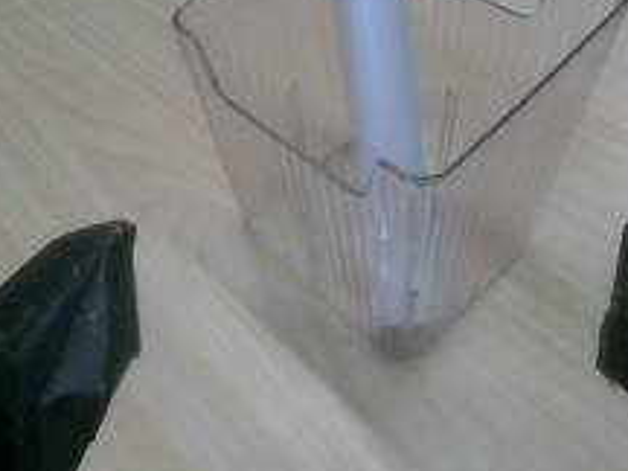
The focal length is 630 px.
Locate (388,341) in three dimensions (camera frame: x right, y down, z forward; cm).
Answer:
(2.7, 3.8, 23.1)

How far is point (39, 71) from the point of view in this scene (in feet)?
1.161

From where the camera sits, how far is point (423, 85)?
10.08 inches

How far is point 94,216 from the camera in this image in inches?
11.32

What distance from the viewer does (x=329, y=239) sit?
0.211m

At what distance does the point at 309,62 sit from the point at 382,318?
0.107 metres

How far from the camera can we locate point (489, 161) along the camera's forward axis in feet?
0.544

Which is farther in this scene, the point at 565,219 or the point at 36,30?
the point at 36,30

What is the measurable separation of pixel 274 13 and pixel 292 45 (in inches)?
0.67

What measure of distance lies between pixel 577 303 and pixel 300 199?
119 mm

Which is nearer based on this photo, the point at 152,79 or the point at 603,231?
the point at 603,231

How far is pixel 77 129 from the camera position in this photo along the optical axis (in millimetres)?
323

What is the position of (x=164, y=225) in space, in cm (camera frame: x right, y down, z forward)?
(-6.7, -0.5, 28.2)

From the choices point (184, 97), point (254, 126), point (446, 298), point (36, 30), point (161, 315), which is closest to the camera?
point (254, 126)

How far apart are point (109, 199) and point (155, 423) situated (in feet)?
0.370

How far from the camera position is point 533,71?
0.213 metres

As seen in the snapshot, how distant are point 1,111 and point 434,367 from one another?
261 mm

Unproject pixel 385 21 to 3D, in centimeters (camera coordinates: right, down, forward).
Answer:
(2.4, -7.1, 20.8)

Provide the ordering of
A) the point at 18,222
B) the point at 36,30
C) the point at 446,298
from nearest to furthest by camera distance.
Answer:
the point at 446,298 → the point at 18,222 → the point at 36,30

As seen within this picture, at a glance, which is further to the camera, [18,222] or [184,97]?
[184,97]

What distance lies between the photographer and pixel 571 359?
0.233 metres

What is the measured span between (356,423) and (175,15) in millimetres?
150

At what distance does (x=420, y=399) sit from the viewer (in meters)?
0.227
